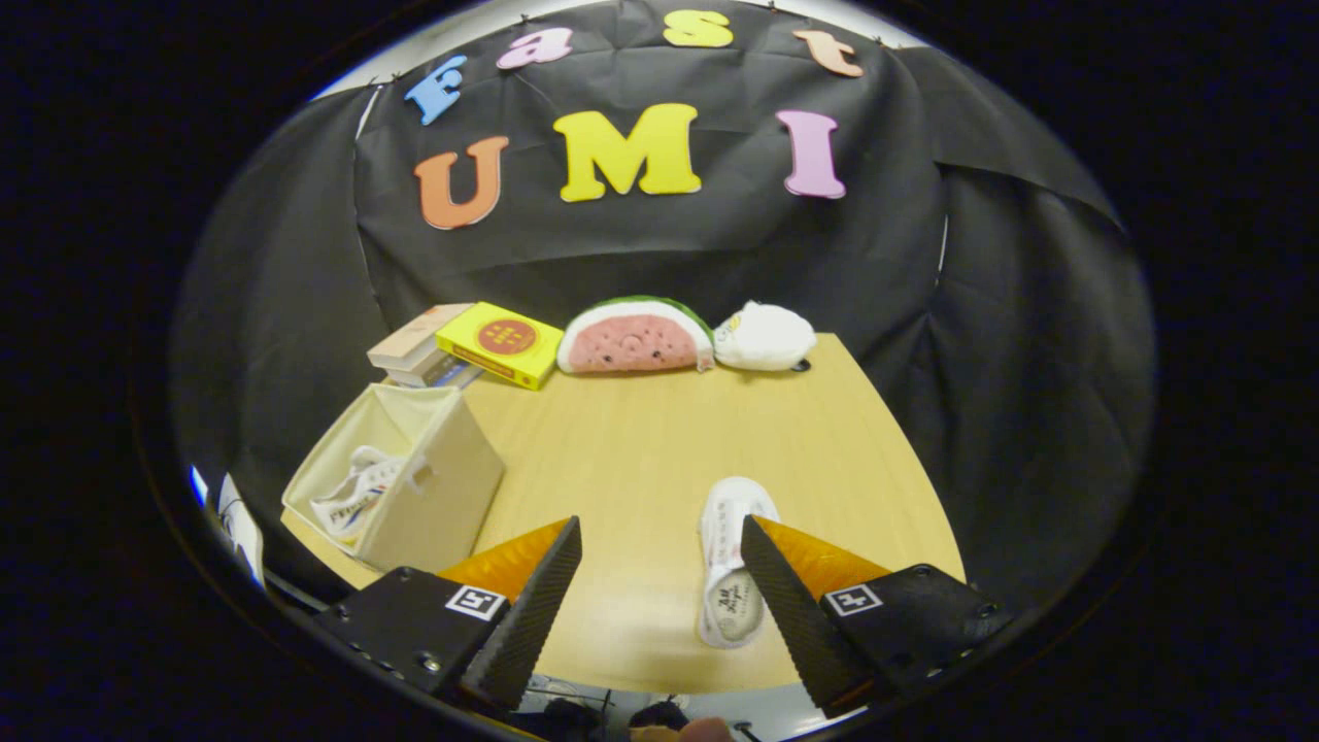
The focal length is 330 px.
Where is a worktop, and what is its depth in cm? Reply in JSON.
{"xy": [639, 443], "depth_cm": 48.4}
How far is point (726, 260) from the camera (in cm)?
79.7
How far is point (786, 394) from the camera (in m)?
0.569
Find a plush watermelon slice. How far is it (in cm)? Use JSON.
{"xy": [636, 336], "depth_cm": 59.7}
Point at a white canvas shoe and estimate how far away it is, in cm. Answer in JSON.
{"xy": [730, 563], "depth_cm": 22.9}
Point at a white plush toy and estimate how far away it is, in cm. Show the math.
Position in the image: (764, 336)
Opposite edges: (714, 331), (815, 344)
Span in the image = √((815 - 714)² + (344 - 331)²) = 102 px
Physical span ≈ 19.5 cm
Depth = focal length × physical span / span in the image = 330 × 19.5 / 102 = 63.1 cm
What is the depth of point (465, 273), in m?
0.791
